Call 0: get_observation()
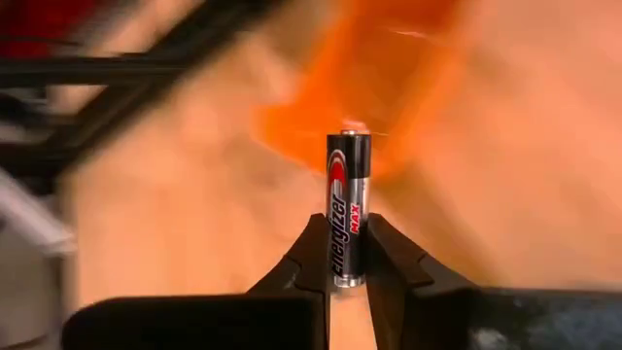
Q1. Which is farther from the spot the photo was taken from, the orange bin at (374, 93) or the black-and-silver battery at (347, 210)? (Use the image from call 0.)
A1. orange bin

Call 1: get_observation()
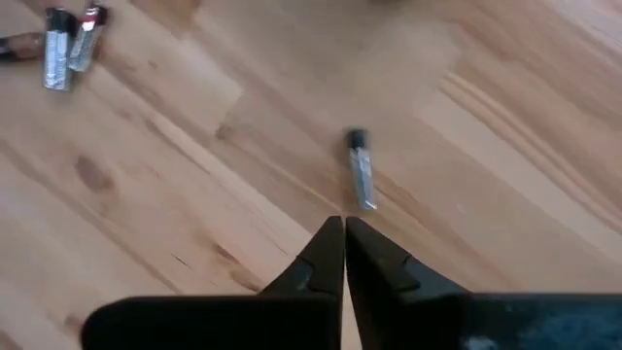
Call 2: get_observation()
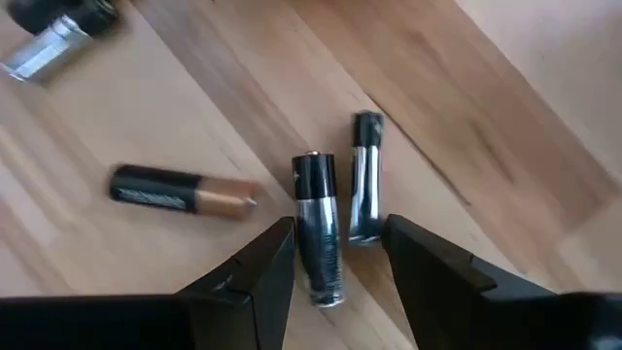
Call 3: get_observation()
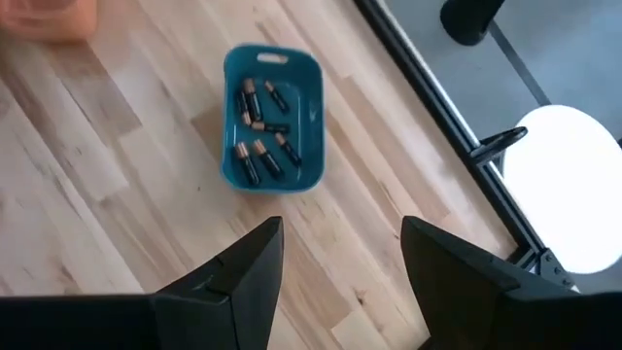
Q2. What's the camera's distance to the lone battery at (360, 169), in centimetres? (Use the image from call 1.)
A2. 17.2

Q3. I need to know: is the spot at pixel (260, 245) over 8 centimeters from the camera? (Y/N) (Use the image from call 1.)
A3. Y

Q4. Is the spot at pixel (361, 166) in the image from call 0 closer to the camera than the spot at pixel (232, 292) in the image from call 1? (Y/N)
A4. Y

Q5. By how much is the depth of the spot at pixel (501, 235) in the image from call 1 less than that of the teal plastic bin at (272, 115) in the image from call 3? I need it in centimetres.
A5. 21.4

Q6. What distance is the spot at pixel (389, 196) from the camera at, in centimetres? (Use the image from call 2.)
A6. 10.8

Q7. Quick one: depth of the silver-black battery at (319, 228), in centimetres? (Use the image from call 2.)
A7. 9.8

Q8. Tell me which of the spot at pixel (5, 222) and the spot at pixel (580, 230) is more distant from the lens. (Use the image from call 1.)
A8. spot at pixel (5, 222)

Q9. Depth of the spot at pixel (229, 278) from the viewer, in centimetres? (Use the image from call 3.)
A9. 6.4

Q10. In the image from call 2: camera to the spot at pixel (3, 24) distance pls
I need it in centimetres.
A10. 12.0

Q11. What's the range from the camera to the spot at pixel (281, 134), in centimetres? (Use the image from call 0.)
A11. 28.3

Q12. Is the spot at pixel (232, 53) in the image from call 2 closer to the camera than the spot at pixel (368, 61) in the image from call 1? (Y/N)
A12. Y

